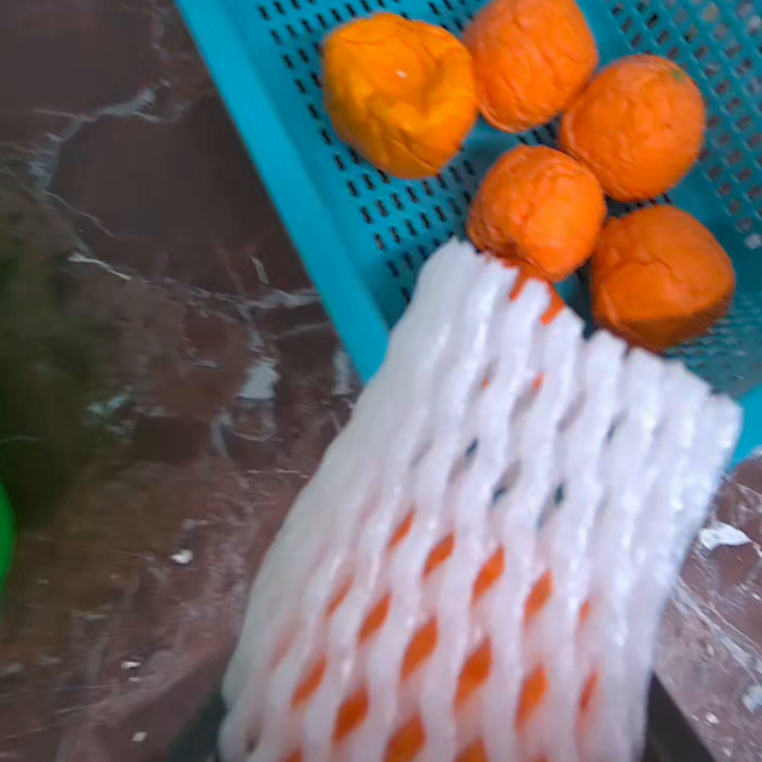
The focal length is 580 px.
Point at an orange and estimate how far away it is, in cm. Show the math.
Pixel: (399, 81)
Endpoints: (325, 102), (476, 91)
Size in pixels = √((476 − 325)² + (102 − 91)²) = 151 px
Actual size ≈ 7.1 cm
Distance = focal length × actual size ÷ size in pixels = 580 × 7.1 ÷ 151 = 27.3 cm
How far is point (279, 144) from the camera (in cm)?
19.0
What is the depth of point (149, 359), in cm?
26.8
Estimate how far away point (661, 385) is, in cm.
6.8
